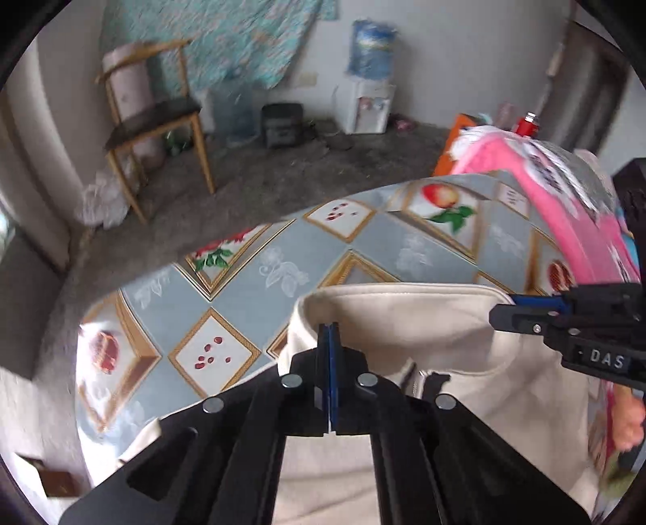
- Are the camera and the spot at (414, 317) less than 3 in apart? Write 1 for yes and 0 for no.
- 0
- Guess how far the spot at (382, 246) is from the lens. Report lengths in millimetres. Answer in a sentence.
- From the viewpoint of this photo, the spot at (382, 246) is 264 mm away.
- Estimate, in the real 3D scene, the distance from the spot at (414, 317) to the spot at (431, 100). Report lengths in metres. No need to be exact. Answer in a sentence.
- Taking depth into account, the spot at (414, 317) and the spot at (431, 100) are 1.85 m apart.
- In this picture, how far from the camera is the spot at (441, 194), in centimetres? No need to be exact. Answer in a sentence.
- The spot at (441, 194) has a depth from the camera of 30 cm.
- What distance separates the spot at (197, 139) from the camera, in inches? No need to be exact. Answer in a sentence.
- The distance from the camera to the spot at (197, 139) is 29 in.
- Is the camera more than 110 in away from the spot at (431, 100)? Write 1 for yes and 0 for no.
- 0
